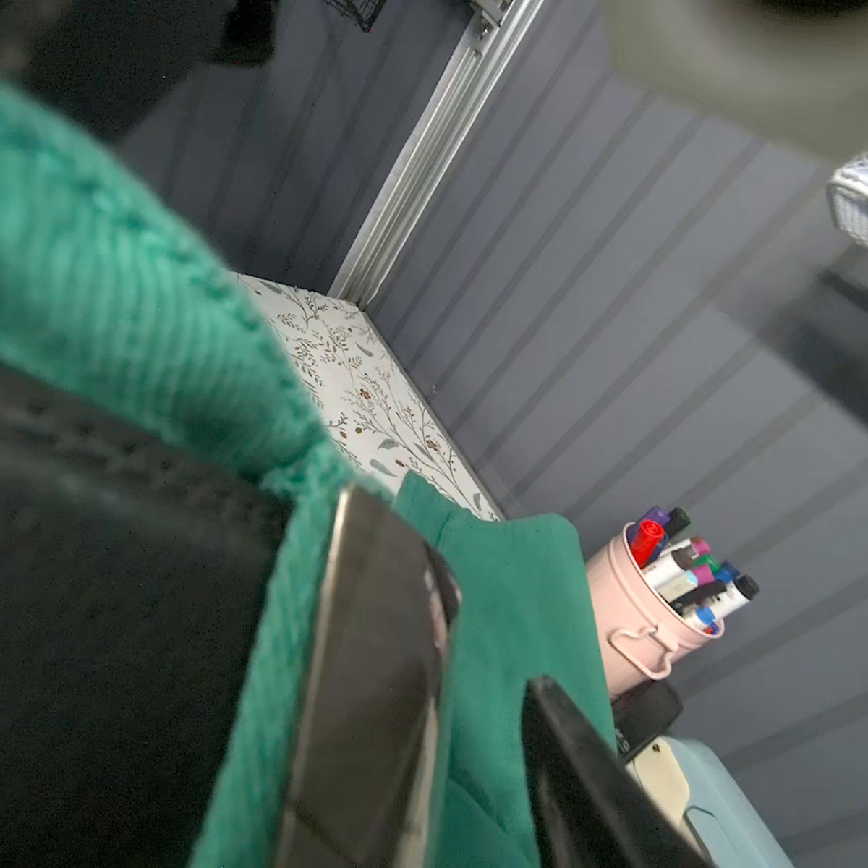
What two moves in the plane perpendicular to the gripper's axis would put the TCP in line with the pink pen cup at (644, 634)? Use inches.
Right 7.0 in, then down 7.7 in.
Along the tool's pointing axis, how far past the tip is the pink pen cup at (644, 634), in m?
0.191 m.
